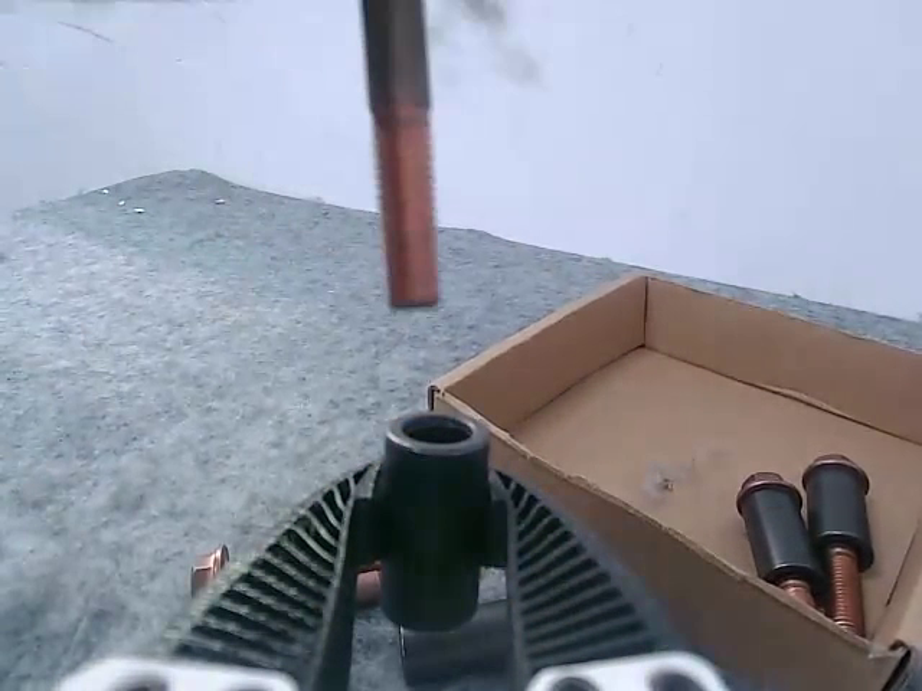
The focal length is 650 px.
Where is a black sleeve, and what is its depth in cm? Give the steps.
Pixel: (431, 521)
Opposite edges: (431, 412), (431, 628)
Size in the image = 628 - 412 = 216 px
Actual size ≈ 3.8 cm
Depth = focal length · actual size / size in the image = 650 · 3.8 / 216 = 11.4 cm
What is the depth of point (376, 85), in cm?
8.1
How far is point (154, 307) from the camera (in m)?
0.39
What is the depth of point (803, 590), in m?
0.19
